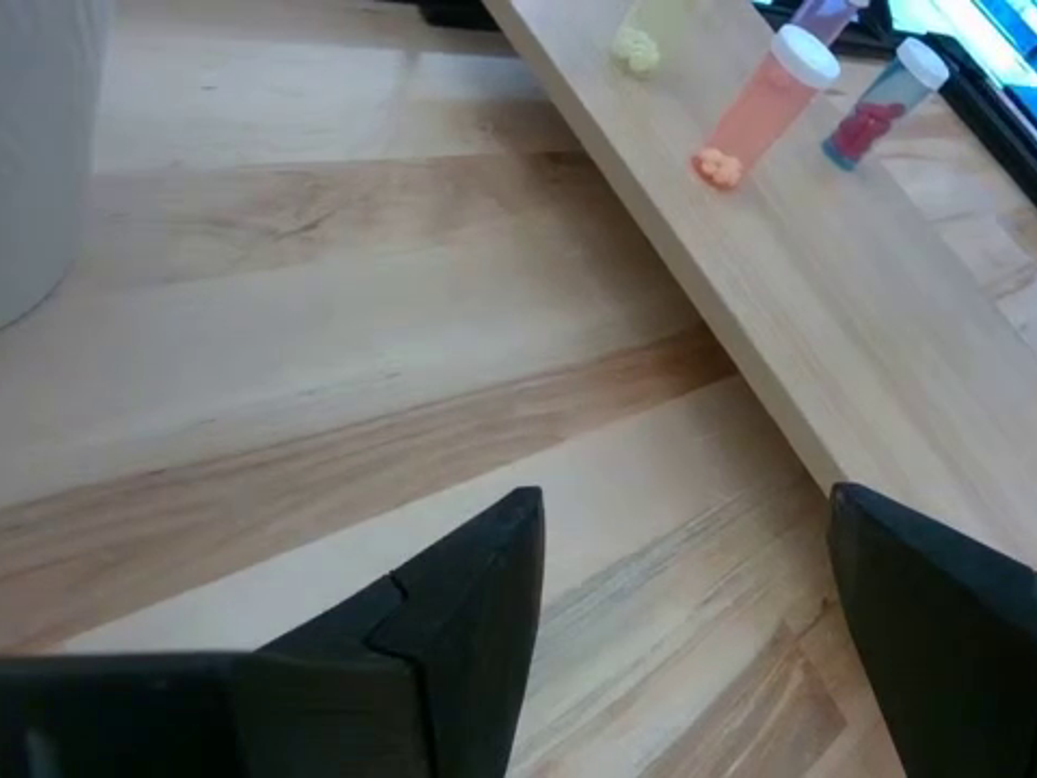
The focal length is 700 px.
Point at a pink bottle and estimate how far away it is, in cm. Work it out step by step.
Pixel: (800, 68)
Edge pixels: (696, 171), (820, 42)
Span in the image = √((820 - 696)² + (171 - 42)²) = 179 px
True span ≈ 6.6 cm
Depth = focal length · true span / span in the image = 700 · 6.6 / 179 = 25.8 cm
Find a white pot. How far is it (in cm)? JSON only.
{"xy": [14, 50], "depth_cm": 12.9}
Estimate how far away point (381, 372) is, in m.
0.223
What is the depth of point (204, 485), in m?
0.182
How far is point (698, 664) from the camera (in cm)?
22.5
